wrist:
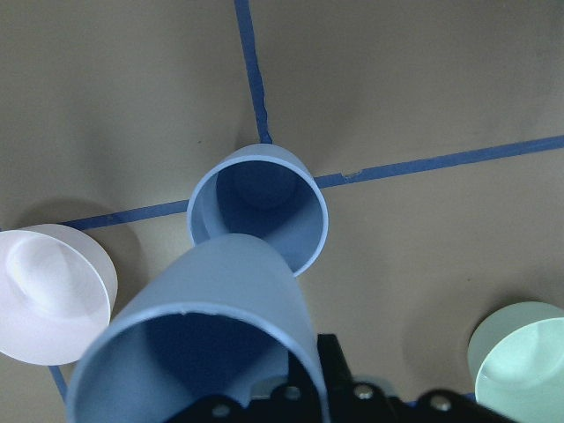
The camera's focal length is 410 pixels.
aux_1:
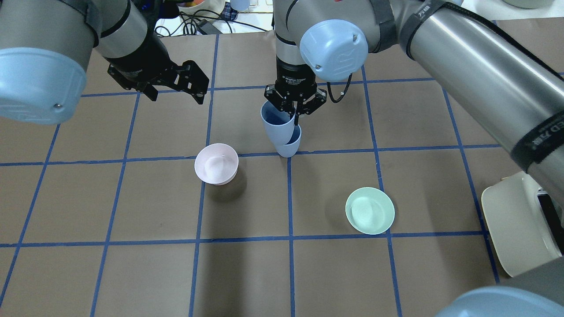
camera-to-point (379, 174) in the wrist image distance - 32.3 centimeters
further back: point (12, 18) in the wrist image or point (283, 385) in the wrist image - point (12, 18) in the wrist image
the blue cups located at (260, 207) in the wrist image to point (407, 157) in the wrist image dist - 12.2 centimeters
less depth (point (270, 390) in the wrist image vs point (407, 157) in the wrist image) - point (270, 390) in the wrist image
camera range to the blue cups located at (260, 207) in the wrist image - 32.7 centimeters
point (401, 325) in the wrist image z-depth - 36.9 centimeters
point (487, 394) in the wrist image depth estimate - 36.8 centimeters
